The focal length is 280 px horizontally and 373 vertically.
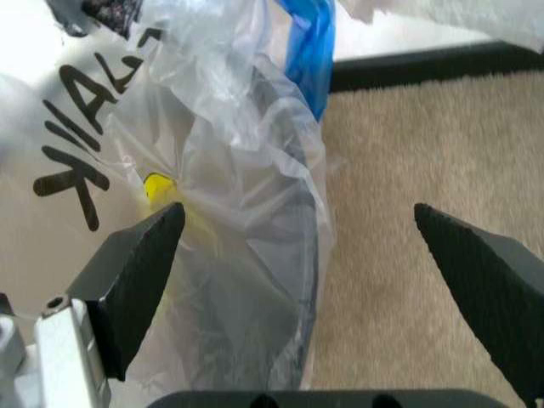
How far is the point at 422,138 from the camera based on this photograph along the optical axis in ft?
1.326

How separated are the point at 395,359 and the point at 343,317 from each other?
71 mm

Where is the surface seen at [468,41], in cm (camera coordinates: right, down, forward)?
(27.4, -16.6, 37.0)

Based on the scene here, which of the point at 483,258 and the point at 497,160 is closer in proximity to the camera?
the point at 483,258

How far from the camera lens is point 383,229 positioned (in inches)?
15.04

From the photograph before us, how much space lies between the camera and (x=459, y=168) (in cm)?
38.4

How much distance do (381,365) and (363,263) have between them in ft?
0.318

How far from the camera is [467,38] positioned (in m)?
0.368

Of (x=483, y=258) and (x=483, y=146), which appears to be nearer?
(x=483, y=258)

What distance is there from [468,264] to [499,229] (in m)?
0.354

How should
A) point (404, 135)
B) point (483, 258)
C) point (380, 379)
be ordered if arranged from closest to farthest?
point (483, 258)
point (380, 379)
point (404, 135)

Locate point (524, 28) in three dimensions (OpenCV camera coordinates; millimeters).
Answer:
(149, -76, 158)

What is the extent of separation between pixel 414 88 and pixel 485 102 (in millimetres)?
98

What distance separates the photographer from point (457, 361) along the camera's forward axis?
32.4cm

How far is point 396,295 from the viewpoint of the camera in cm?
35.6

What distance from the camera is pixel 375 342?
346 mm

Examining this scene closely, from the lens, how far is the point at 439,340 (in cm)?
33.3

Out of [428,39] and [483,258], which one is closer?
[483,258]

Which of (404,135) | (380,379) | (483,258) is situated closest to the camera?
(483,258)

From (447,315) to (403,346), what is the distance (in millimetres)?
62

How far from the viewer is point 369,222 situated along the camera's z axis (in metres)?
0.388

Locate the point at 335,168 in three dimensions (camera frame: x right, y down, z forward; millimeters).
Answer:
(104, -41, 419)

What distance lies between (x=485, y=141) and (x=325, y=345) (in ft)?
1.024
